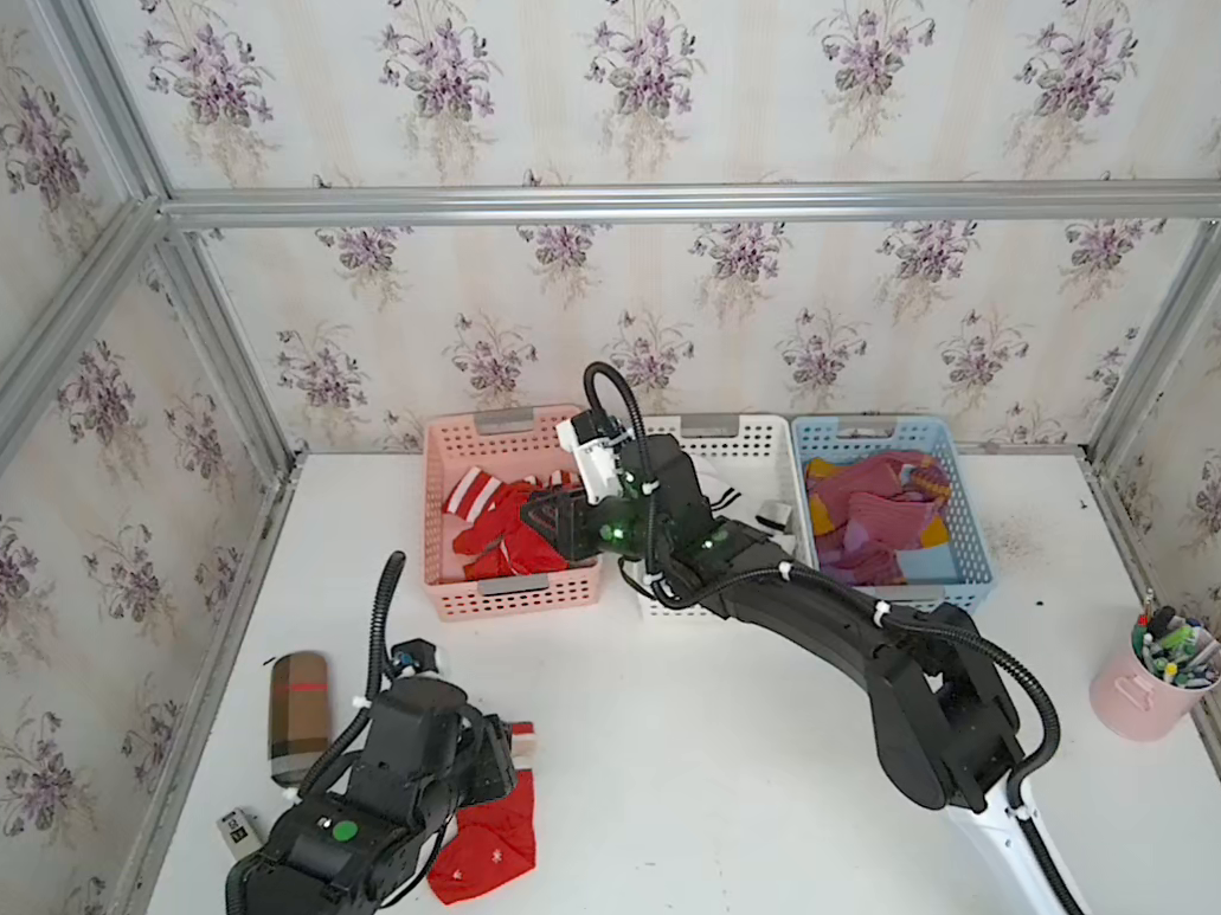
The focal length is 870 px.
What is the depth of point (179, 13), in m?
0.824
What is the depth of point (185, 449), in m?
1.038
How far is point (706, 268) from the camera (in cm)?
106.4
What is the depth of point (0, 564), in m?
0.753
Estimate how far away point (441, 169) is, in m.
0.958
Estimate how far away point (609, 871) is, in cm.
85.5
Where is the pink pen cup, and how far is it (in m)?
(1146, 690), 0.877 m
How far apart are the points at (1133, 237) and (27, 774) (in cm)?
128.9
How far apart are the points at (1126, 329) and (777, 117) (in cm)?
54.5
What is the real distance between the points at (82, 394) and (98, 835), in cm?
44.0
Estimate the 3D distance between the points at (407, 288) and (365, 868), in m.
0.737
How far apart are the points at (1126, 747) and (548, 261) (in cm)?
86.1
